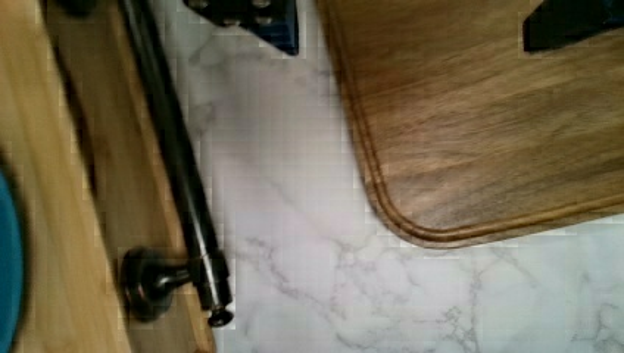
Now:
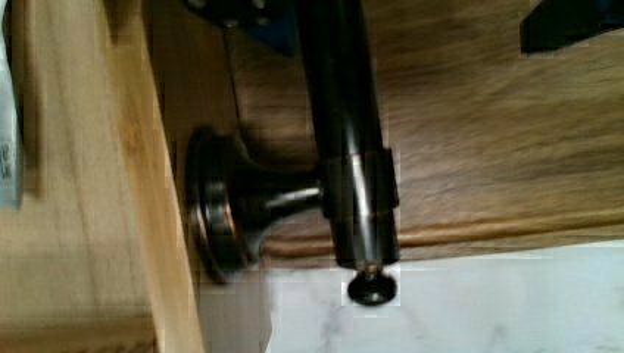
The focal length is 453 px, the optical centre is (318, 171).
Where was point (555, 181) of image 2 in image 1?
[602, 177]
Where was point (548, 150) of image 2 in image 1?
[594, 159]
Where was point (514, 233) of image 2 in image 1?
[582, 211]
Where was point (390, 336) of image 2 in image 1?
[513, 289]
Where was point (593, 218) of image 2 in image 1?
out of view
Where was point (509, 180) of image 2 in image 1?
[574, 179]
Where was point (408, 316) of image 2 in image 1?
[522, 275]
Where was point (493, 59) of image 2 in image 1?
[553, 111]
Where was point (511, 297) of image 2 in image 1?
[586, 254]
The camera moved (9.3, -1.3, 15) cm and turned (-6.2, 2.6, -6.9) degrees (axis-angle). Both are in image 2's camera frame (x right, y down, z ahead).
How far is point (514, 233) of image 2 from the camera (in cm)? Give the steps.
In image 1: (582, 211)
Lens distortion: small
Without the rotation = (582, 211) rotated by (6.2, -2.6, 6.9) degrees = (550, 191)
Shift in y = 191 - 233 = -42 px
Pixels from centre = 191 - 171 = 20 px
Depth = (focal length * move down - pixels from centre * move ahead) / shift = (453 * (-1.3) - 20 * 15) / (-42) = (-588.9 - 300) / (-42) = -888.9 / (-42) = 21.2 cm
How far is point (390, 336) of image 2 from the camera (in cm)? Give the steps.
In image 1: (513, 289)
Lens distortion: small
Without the rotation = (513, 289) rotated by (6.2, -2.6, 6.9) degrees = (473, 257)
Shift in x = 473 - 390 = 83 px
Pixels from centre = 473 - 318 = 155 px
Depth = (focal length * move right - pixels from centre * move ahead) / shift = (453 * 9.3 - 155 * 15) / 83 = (4212.9 - 2325) / 83 = 1887.9 / 83 = 22.7 cm
